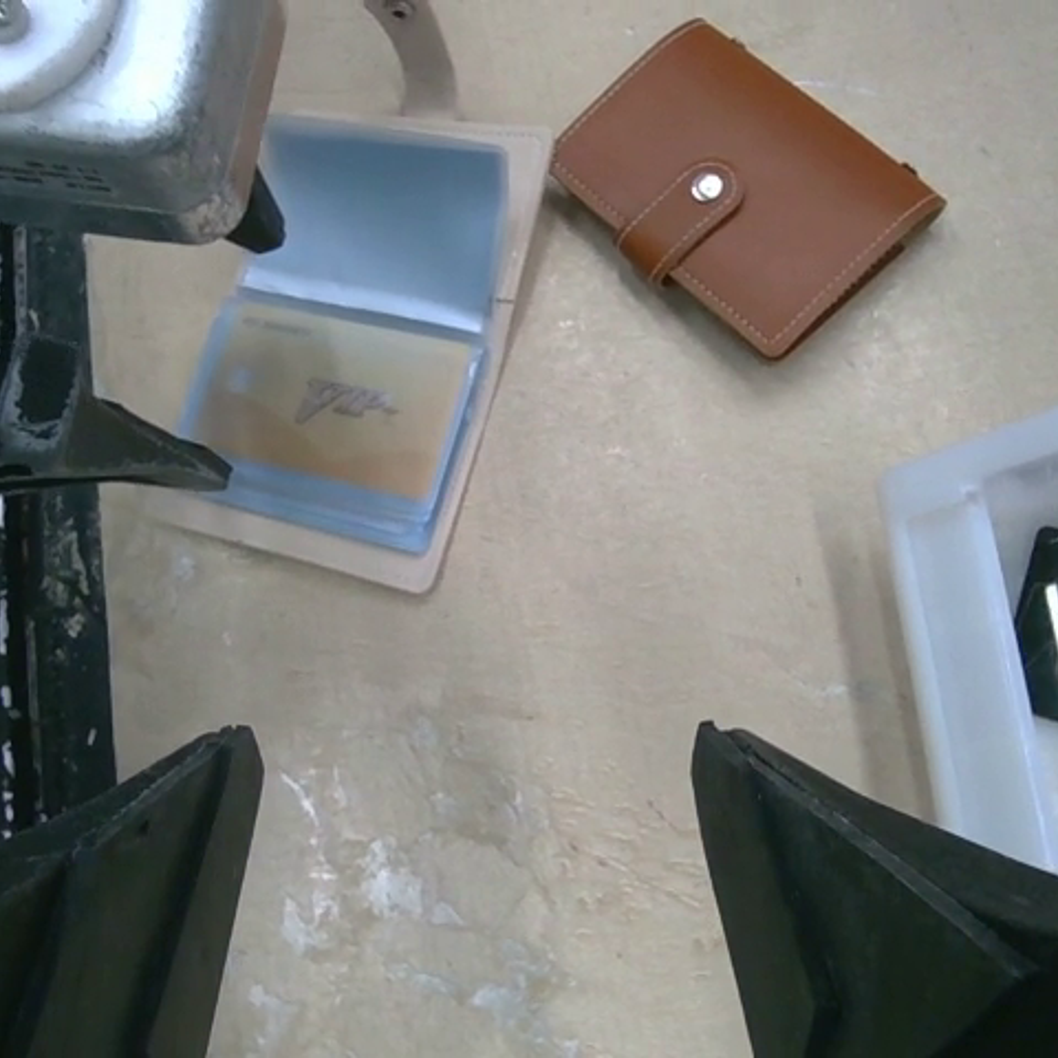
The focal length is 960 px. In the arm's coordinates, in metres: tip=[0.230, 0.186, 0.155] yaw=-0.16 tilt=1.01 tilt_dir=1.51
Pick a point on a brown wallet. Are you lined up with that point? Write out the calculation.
Brown wallet: pixel (761, 208)
Where the gripper would land, going straight down: (561, 719)
Offset right in the image ≈ 0.066 m
Offset up in the image ≈ 0.154 m
Image right, in the arm's axes = (cos(yaw), sin(yaw)) = (cos(-0.16), sin(-0.16)) = (0.987, -0.159)
Image up, in the arm's axes = (-sin(yaw), cos(yaw)) = (0.159, 0.987)
Move = offset right × image right + offset up × image up = 0.066 × (0.987, -0.159) + 0.154 × (0.159, 0.987) = (0.090, 0.142) m
Goal = tip + move = (0.230, 0.186) + (0.090, 0.142) = (0.320, 0.328) m
Distance to move = √(0.090² + 0.142²) = 0.168 m
Lined up (within 0.02 m)? 0.168 ≥ 0.02, so no
